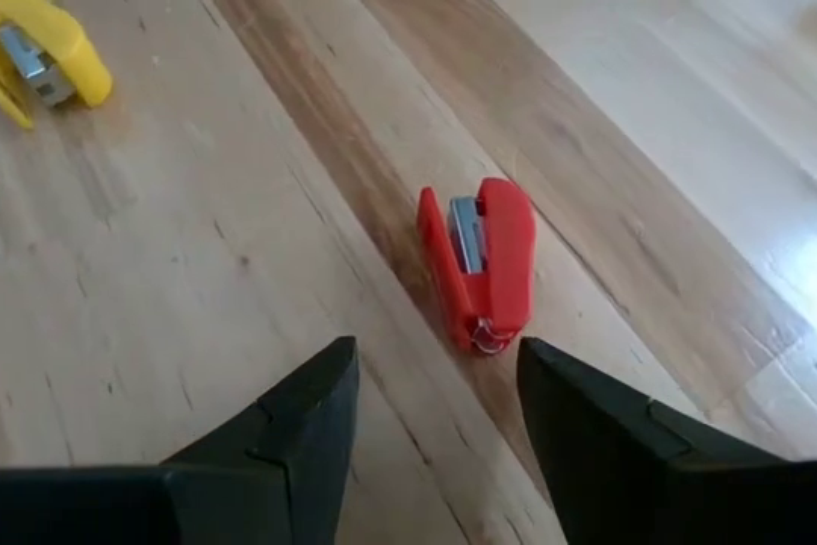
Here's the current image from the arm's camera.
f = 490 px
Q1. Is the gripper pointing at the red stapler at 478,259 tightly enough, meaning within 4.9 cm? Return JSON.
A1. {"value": true}

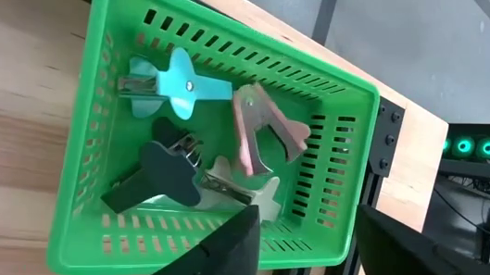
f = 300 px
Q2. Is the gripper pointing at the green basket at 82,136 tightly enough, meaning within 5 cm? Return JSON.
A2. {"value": false}

